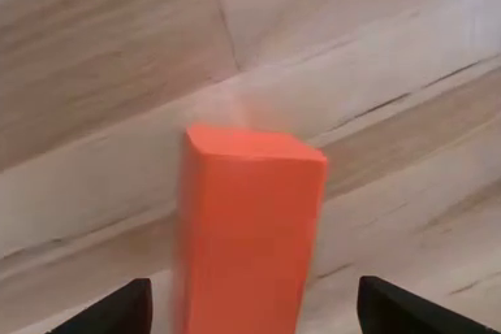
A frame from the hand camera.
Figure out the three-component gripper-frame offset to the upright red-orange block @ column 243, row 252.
Left by 0.2 inches, then up by 0.6 inches, then back by 0.2 inches.
